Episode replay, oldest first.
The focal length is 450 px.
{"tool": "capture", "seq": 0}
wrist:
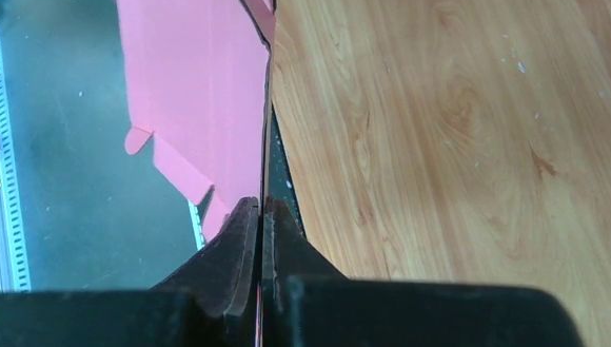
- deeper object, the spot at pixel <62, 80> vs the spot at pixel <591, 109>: the spot at pixel <62, 80>
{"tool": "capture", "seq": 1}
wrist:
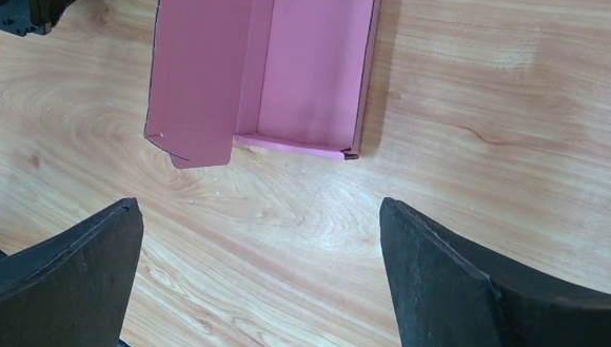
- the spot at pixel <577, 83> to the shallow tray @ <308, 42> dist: 16 cm
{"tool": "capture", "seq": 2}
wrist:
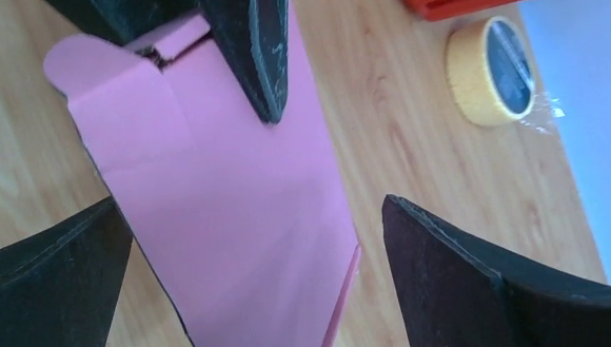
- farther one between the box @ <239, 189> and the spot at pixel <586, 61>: the spot at pixel <586, 61>
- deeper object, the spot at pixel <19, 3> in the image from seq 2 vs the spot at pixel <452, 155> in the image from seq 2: the spot at pixel <452, 155> in the image from seq 2
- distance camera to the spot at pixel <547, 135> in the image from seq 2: 62 cm
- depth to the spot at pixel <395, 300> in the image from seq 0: 3 cm
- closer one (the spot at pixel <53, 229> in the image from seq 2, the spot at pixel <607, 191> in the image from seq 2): the spot at pixel <53, 229> in the image from seq 2
